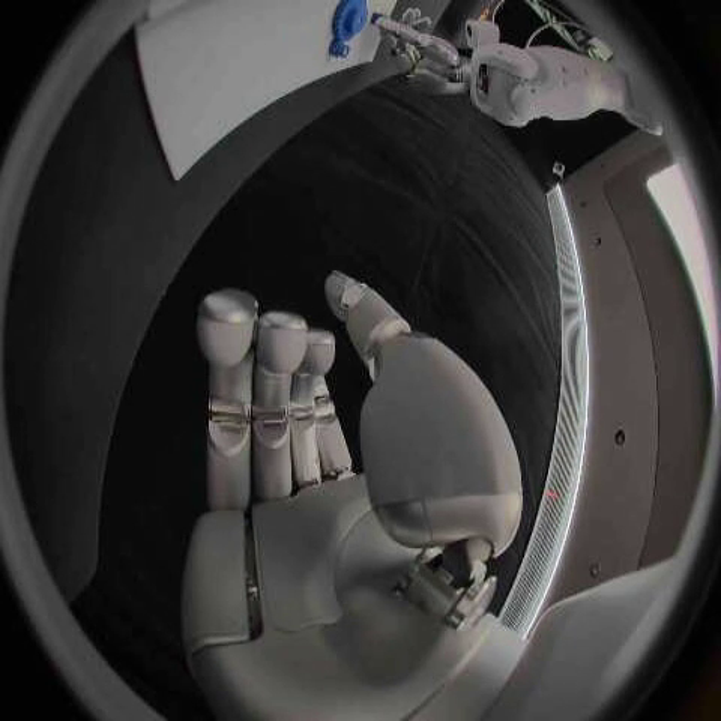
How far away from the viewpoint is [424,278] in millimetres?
768

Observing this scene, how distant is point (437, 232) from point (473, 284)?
0.933 ft

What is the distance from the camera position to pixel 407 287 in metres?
0.736

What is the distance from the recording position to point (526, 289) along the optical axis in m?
1.082

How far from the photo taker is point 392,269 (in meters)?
0.714

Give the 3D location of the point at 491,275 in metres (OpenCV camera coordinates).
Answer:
(0.767, -0.379, 0.943)

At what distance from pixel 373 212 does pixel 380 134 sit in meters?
0.404

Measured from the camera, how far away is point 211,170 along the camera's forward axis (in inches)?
5.25

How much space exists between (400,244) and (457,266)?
328 millimetres

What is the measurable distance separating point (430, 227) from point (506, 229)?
77.2 cm

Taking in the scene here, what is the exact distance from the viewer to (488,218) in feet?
3.147

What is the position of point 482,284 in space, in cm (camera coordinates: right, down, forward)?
(67.2, -31.7, 91.1)

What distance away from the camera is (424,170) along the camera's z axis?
791 mm

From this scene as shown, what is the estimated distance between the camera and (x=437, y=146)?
0.844m

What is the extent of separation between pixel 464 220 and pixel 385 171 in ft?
1.590

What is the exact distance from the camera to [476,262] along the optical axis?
90.1 cm

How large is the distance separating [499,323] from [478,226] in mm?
456

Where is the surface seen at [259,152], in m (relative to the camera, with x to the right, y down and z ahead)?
(-0.117, -0.202, 0.179)
